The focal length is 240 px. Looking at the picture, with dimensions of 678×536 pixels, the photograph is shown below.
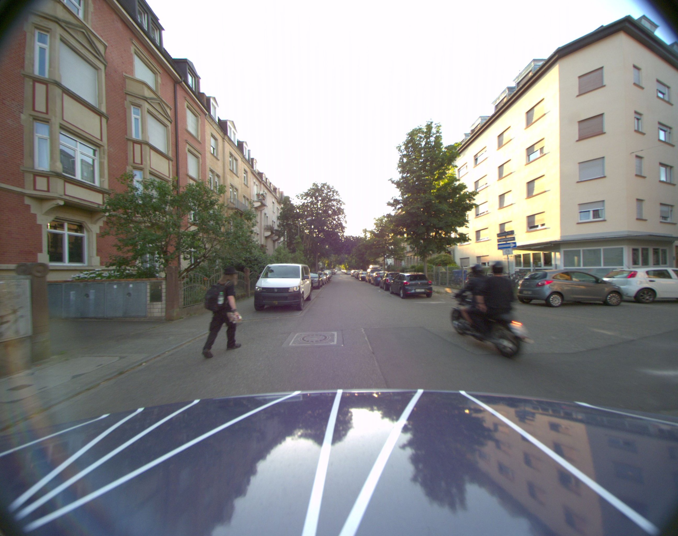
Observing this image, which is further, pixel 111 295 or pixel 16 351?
pixel 111 295

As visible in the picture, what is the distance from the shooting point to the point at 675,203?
17.1m

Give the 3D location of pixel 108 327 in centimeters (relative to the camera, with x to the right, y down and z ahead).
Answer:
(-710, 174, 731)

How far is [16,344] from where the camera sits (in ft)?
12.1

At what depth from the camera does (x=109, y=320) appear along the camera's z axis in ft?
24.6

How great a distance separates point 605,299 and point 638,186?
40.0 feet

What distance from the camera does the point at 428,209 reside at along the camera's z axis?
45.9 ft

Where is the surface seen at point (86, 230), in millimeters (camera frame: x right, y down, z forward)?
(-11554, -1839, 10856)

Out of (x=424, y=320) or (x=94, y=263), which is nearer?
(x=424, y=320)

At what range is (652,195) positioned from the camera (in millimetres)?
15827

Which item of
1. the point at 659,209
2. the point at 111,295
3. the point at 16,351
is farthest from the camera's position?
the point at 659,209

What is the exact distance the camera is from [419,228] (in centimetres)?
1403

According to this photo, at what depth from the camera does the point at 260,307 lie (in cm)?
895

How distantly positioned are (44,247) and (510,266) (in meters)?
29.6

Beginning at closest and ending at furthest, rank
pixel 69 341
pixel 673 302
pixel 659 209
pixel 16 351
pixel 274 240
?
pixel 16 351 < pixel 69 341 < pixel 673 302 < pixel 659 209 < pixel 274 240

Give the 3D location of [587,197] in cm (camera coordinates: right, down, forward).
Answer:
(1635, -485, 1573)

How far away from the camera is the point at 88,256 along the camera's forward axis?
1096 centimetres

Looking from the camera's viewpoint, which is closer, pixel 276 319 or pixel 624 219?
pixel 276 319

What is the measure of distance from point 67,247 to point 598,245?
29.0m

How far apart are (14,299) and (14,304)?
0.08 m

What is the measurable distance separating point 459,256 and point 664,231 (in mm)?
15938

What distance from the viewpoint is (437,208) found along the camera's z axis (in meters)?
14.0

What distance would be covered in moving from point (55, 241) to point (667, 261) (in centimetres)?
3757
